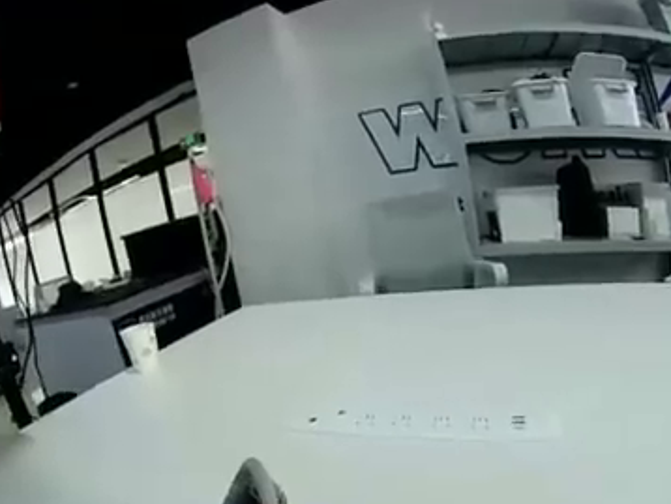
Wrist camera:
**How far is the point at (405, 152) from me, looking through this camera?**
approximately 2.58m

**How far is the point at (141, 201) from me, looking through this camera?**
approximately 3.66m

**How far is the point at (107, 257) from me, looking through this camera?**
approximately 3.84m

